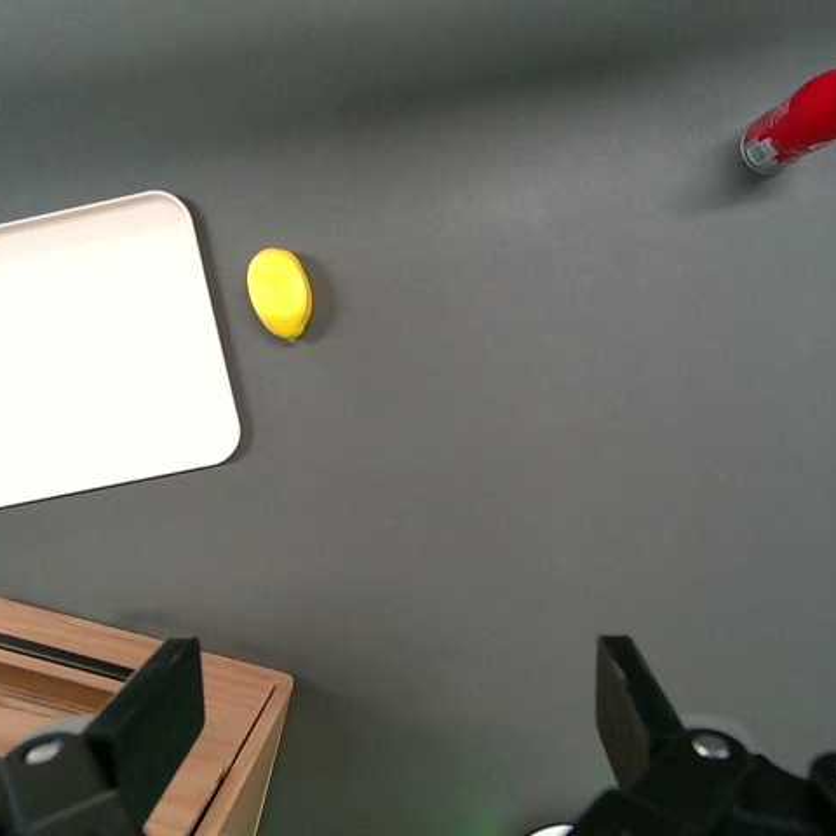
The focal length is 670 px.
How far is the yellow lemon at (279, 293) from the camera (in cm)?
60.6
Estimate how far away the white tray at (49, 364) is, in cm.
65.5
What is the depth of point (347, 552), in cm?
67.9
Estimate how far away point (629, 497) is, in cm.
67.0
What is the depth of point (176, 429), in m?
0.666
